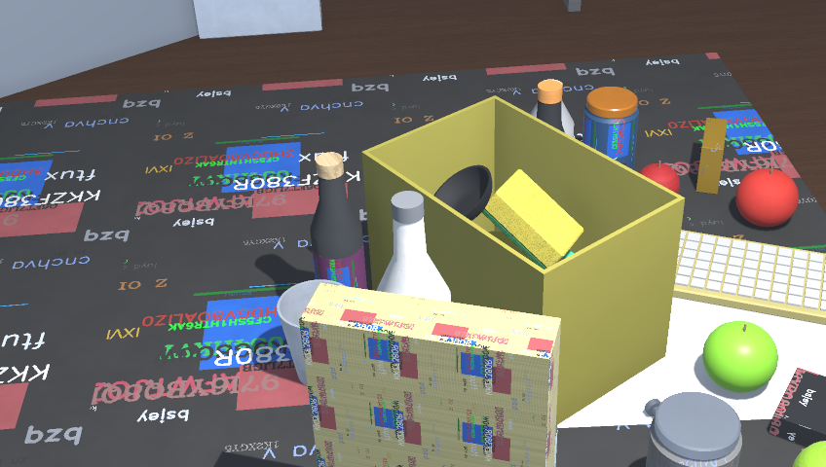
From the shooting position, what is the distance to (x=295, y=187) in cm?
160.1

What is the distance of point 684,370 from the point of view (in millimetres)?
1253

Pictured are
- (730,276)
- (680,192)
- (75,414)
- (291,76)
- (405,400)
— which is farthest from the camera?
(291,76)

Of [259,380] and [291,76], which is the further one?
[291,76]

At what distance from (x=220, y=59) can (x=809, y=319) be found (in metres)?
2.369

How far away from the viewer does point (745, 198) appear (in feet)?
4.743

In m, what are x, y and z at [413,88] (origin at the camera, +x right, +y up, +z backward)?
(0.001, 0.243, -1.836)

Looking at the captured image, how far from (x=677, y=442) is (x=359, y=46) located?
2.523 meters

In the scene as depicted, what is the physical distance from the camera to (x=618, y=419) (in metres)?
1.194

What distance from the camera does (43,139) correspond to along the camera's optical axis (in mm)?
1745

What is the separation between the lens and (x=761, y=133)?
167.1 centimetres

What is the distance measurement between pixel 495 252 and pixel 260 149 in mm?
685

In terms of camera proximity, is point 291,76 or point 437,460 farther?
point 291,76

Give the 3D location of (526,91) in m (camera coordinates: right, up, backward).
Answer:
(0.186, 0.233, -1.809)

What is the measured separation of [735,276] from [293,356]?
0.554 meters

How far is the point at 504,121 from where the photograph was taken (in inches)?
52.79

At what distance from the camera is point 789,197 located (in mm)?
1430
